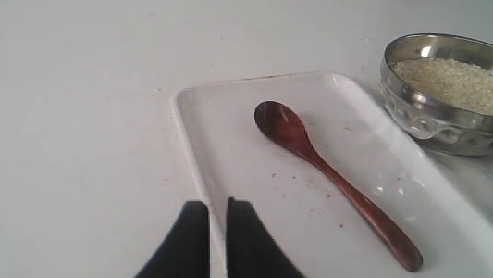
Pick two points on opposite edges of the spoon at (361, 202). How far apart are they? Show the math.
Physical span ≈ 19.6 cm
Endpoints: (259, 105), (422, 260)
Span in the image = sqrt((422 - 259)^2 + (260 - 105)^2) = 225 px
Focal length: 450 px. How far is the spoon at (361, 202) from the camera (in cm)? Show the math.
Depth = focal length * physical span / span in the image = 450 * 19.6 / 225 = 39.2 cm
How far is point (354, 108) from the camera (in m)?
0.497
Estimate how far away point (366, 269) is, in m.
0.340
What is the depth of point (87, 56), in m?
0.556
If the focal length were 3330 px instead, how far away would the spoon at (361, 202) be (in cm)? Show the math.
Depth = focal length * physical span / span in the image = 3330 * 19.6 / 225 = 290.1 cm
